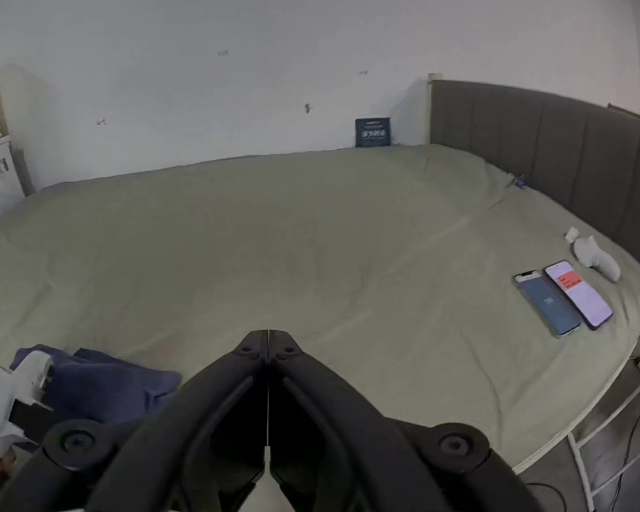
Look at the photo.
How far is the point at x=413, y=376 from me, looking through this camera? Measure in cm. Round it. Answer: approximately 30 centimeters
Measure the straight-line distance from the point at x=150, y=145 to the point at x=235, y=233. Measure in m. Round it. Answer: approximately 0.88 meters
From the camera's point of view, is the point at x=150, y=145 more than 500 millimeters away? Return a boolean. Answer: true
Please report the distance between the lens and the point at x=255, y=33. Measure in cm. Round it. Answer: approximately 85 centimeters
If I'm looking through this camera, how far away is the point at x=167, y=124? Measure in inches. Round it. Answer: approximately 38 inches
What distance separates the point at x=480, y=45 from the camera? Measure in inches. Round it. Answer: approximately 41 inches
